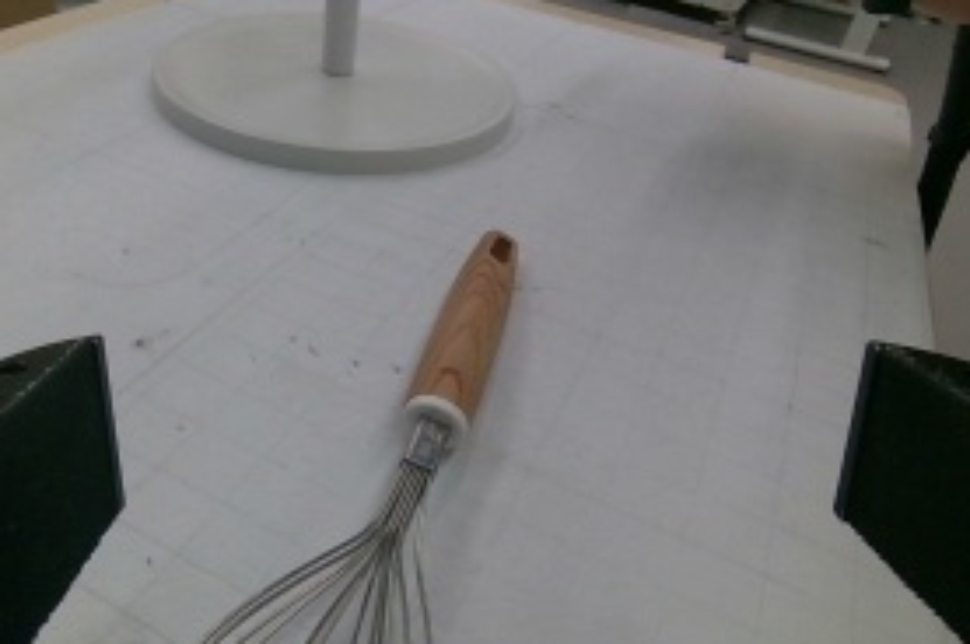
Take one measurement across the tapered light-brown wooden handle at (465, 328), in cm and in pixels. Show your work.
True size ≈ 2.1 cm
Opposite edges: (440, 319), (499, 341)
Size in the image = √((499 − 440)² + (341 − 319)²) = 63 px
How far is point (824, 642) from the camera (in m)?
0.200
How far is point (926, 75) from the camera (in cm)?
266.8
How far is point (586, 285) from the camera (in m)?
0.320
